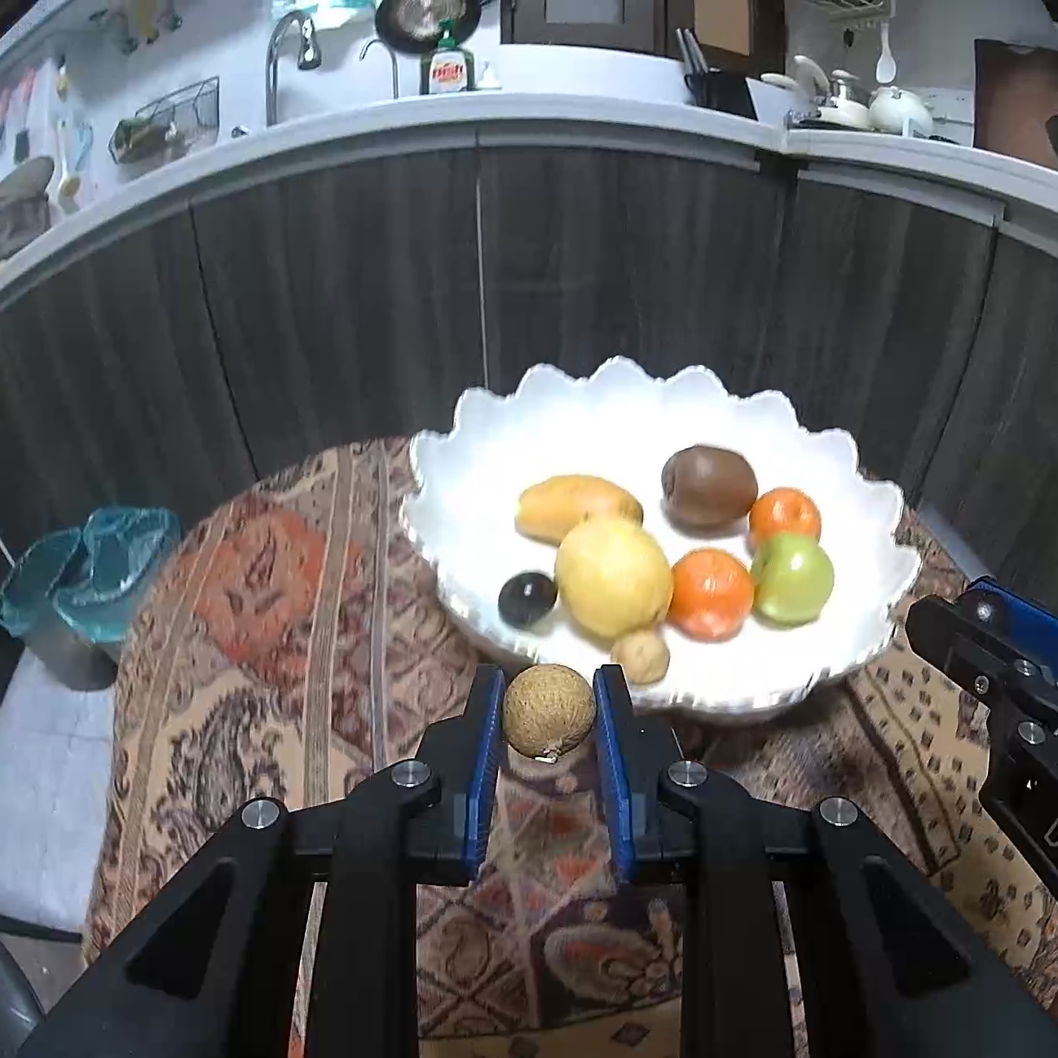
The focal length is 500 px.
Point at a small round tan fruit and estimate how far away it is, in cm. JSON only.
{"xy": [546, 703], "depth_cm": 10.9}
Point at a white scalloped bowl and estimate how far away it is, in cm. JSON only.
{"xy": [619, 423], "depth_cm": 36.5}
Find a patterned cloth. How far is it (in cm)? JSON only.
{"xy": [293, 654], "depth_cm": 24.2}
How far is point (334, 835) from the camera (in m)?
0.064
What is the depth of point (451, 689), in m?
0.235
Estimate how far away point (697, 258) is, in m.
0.616
